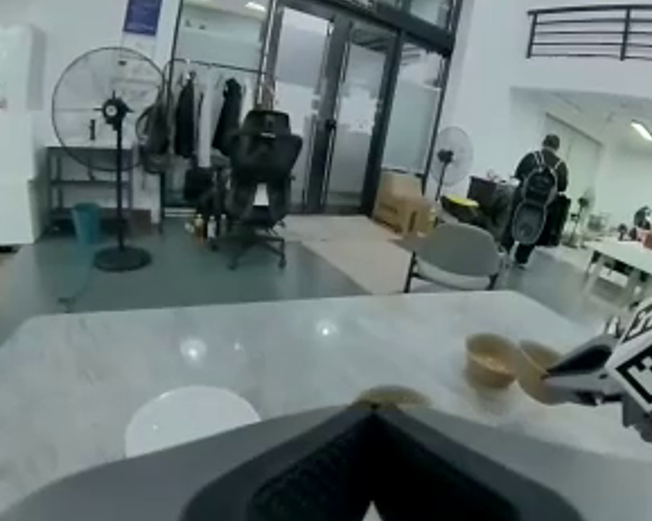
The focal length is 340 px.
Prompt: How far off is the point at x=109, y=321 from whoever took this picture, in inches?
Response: around 21.2 inches

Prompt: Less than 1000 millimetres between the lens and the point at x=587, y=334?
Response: yes

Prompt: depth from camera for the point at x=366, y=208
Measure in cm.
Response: around 448.7 centimetres

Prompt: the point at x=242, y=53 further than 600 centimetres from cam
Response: no

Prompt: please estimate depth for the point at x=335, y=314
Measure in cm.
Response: around 67.2 centimetres

